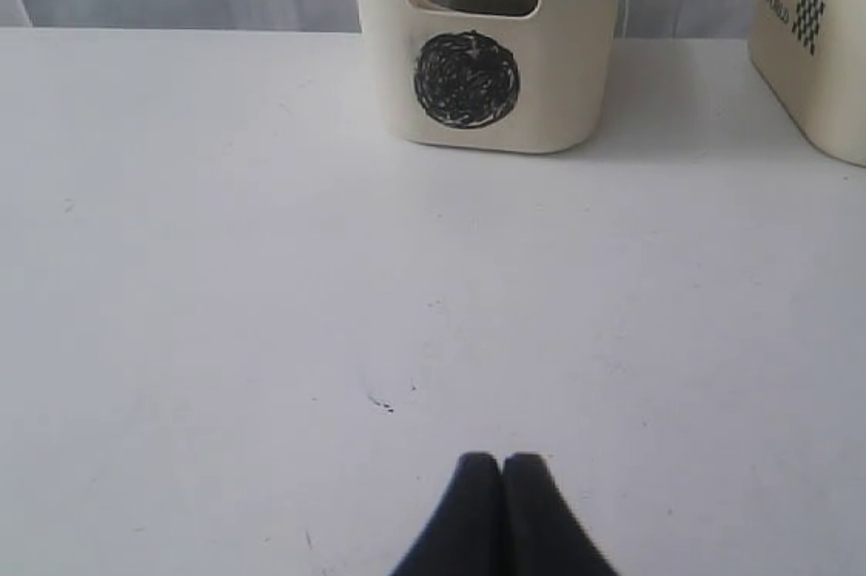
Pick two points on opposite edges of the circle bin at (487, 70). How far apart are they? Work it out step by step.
Actual size ≈ 14.8 cm
Edges: (372, 61), (607, 61)
Size in pixels = 607 - 372 = 235 px
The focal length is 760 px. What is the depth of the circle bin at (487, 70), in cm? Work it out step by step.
Depth = focal length × actual size / size in pixels = 760 × 14.8 / 235 = 47.9 cm
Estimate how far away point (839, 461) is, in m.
0.31
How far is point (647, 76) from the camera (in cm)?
61.5
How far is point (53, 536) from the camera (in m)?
0.27
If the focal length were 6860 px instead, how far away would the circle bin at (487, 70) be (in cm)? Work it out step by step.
Depth = focal length × actual size / size in pixels = 6860 × 14.8 / 235 = 432.0 cm
